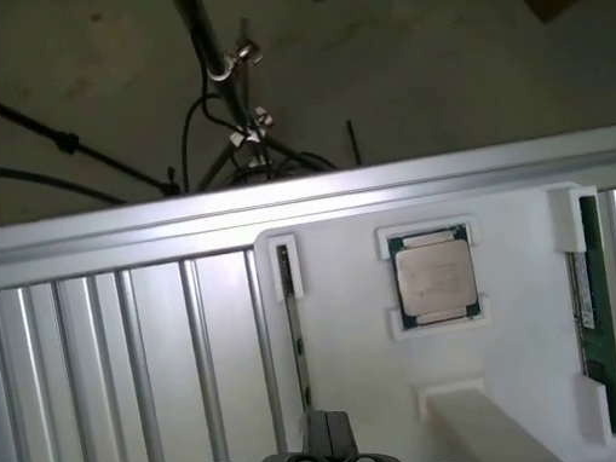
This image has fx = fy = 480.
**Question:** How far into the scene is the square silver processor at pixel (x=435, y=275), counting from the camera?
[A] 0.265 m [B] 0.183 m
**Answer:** [A] 0.265 m

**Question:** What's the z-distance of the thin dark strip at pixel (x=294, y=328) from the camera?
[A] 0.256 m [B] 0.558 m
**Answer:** [A] 0.256 m

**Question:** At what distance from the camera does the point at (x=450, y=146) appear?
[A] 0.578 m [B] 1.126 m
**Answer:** [B] 1.126 m

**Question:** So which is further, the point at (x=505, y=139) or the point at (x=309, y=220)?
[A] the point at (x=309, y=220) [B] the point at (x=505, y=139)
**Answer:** [B] the point at (x=505, y=139)

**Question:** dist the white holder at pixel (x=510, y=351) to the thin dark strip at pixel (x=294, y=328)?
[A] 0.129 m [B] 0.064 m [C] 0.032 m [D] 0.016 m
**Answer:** [A] 0.129 m

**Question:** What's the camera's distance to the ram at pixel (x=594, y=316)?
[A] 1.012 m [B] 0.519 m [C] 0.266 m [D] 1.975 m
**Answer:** [C] 0.266 m

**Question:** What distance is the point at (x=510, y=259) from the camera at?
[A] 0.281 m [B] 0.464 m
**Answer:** [A] 0.281 m

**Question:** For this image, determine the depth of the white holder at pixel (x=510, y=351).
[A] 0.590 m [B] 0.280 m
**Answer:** [B] 0.280 m

